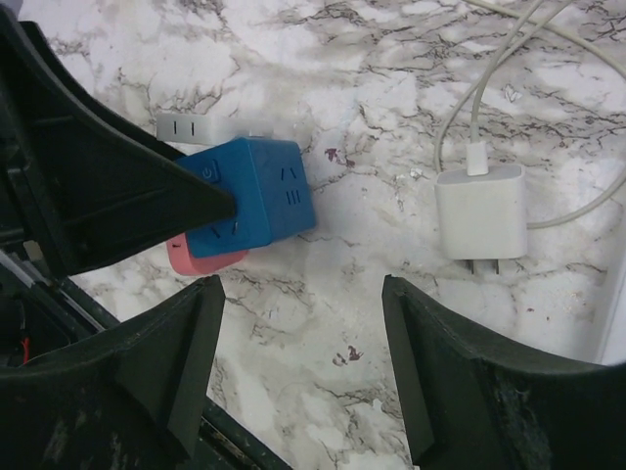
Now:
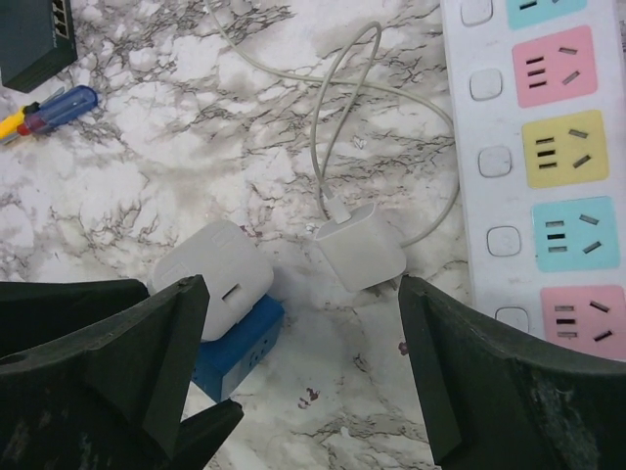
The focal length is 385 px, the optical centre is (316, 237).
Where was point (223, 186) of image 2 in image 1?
[325, 98]
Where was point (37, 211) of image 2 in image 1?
[104, 69]
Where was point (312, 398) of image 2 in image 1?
[352, 357]
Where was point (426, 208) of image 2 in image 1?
[570, 193]
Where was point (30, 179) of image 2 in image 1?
[106, 32]
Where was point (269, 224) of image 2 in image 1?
[366, 156]
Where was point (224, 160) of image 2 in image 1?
[336, 69]
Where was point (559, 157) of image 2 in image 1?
out of view
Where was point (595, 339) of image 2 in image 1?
out of view
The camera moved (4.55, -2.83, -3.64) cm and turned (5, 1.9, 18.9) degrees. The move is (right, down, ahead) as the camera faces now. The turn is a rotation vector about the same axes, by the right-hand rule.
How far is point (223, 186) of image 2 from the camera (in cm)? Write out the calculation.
Match in image 1: (325, 98)
Lens distortion: small
With the camera's turn undone = (325, 98) rotated by (-5, -1.9, -18.9) degrees = (273, 141)
Disparity in x = 273 - 223 = 50 px
Pixels from centre = 273 - 316 = -43 px
Depth = (focal length · move right - pixels from centre · move ahead) / disparity = (385 · 4.55 - (-43) · (-3.64)) / 50 = (1751.75 - 156.52) / 50 = 1595.23 / 50 = 31.9 cm
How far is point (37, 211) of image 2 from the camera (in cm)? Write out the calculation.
Match in image 1: (104, 69)
Lens distortion: small
With the camera's turn undone = (104, 69) rotated by (-5, -1.9, -18.9) degrees = (55, 182)
Disparity in y = 182 - 211 = -29 px
Pixels from centre = 182 - 237 = -55 px
Depth = (focal length · move down - pixels from centre · move ahead) / disparity = (385 · (-2.83) - (-55) · (-3.64)) / (-29) = (-1089.55 - 200.2) / (-29) = -1289.75 / (-29) = 44.5 cm
